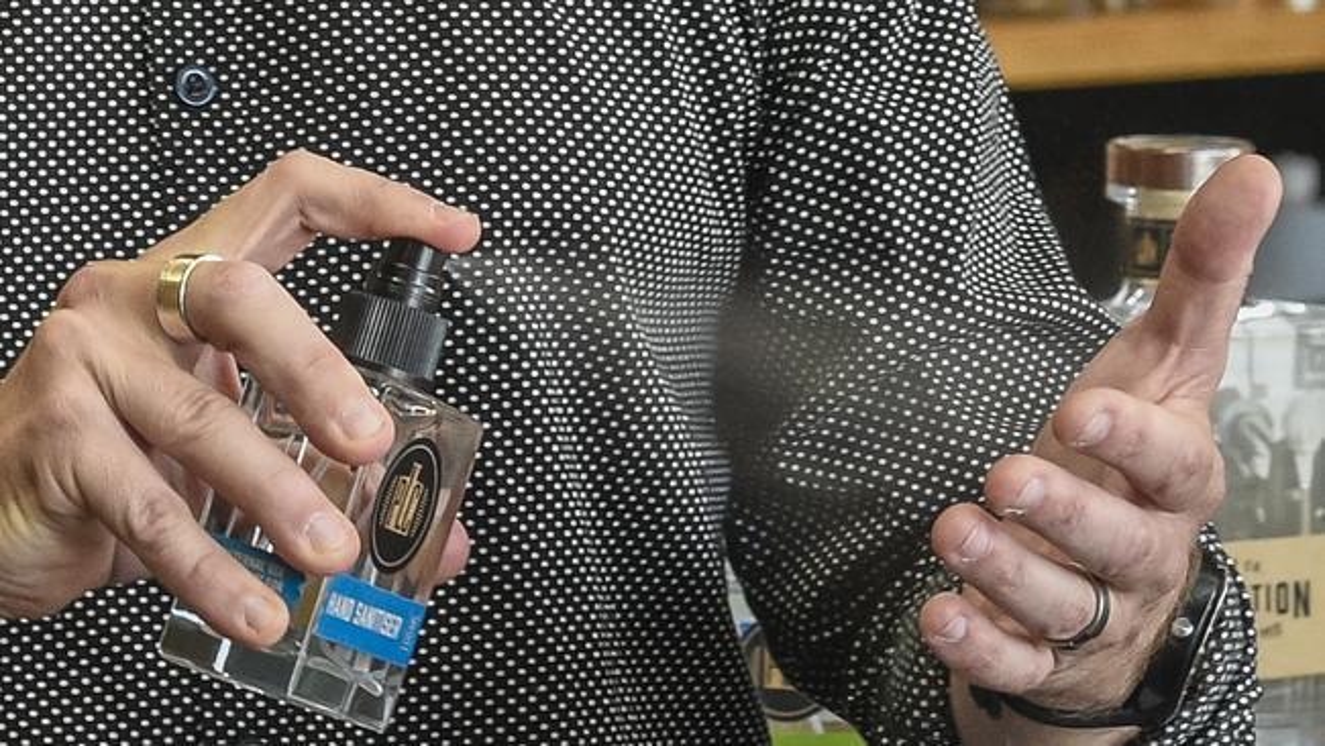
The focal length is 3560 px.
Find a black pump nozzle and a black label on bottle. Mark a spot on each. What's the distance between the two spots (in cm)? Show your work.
Black pump nozzle: pixel (398, 314), depth ~ 92.0 cm
Black label on bottle: pixel (406, 506), depth ~ 93.6 cm
Gap across the image ~ 5.0 cm
Depth gap = 93.6 - 92.0 = 1.6 cm
Total distance = sqrt(gap across the image**2 + depth gap**2) = sqrt(5.0**2 + 1.6**2) = 5.2 cm
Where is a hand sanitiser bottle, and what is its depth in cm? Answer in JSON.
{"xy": [374, 498], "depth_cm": 93.2}
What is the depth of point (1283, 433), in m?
1.33
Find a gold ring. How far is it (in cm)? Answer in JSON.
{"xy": [178, 296], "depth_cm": 90.8}
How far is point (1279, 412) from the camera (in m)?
1.33
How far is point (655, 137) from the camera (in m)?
1.16
